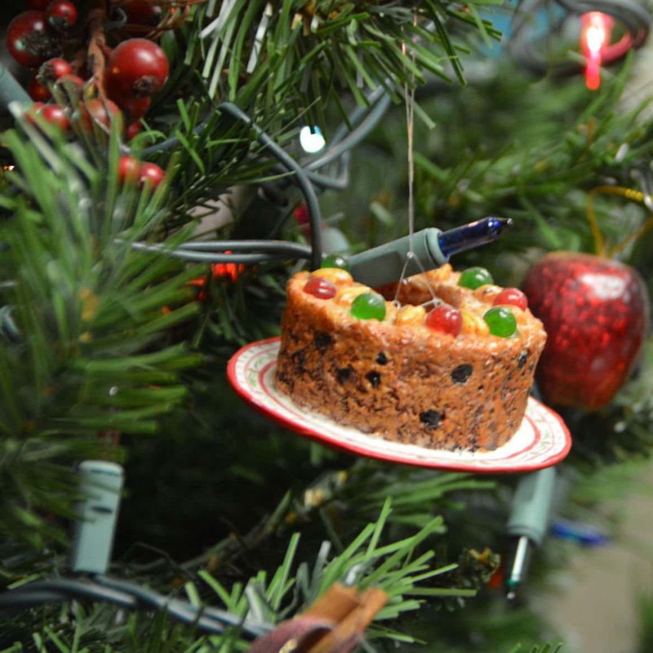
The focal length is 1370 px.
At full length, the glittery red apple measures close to 4 centimeters.
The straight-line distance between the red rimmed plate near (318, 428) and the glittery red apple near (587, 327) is 9 centimeters.
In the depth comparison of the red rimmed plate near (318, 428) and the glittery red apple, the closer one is the red rimmed plate.
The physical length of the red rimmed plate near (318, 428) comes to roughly 7 centimeters.
